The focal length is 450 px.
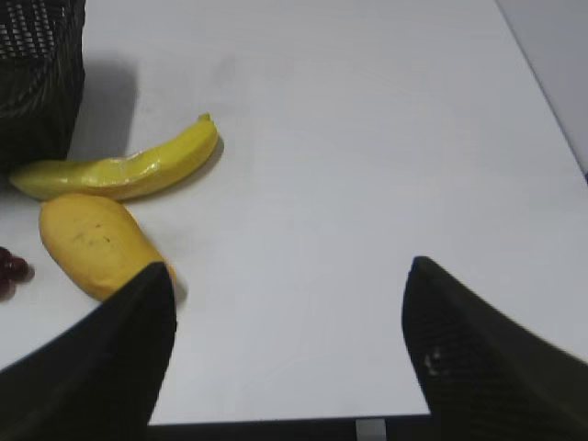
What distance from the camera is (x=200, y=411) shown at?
310mm

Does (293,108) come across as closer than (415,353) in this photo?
No

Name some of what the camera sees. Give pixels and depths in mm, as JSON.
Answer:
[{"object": "plump orange-yellow mango", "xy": [99, 243], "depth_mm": 320}]

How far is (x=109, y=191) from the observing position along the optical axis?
37.7 cm

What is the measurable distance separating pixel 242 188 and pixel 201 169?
4.5 centimetres

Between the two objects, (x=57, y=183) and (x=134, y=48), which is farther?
(x=134, y=48)

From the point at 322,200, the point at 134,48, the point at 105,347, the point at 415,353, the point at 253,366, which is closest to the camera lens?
the point at 105,347

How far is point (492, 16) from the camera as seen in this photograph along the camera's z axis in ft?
1.829

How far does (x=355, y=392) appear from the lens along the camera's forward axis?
0.317m

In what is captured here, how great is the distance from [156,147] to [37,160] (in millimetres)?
99

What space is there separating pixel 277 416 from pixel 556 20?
0.515m

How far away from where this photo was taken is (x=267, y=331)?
0.339 meters

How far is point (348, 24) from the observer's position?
0.549 meters

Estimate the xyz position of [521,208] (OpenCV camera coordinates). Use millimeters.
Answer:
(200, 4, 403)

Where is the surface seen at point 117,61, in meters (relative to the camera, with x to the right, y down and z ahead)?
(-0.200, -0.159, 0.507)

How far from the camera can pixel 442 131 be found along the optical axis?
453 millimetres

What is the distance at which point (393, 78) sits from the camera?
496 mm

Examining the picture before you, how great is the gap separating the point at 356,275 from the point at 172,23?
384mm
